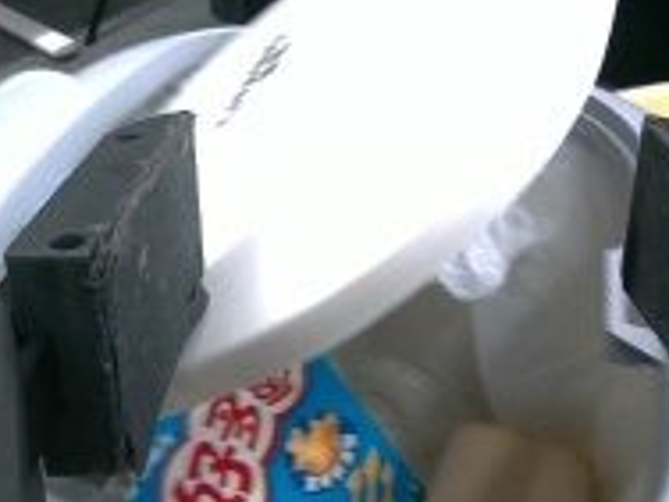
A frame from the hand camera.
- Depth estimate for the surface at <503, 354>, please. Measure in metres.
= 0.292
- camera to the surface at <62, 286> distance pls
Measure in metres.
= 0.074
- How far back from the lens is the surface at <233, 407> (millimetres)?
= 276
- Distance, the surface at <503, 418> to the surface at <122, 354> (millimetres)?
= 245
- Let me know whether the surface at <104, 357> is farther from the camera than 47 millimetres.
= Yes.
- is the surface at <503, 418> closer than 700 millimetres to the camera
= Yes.
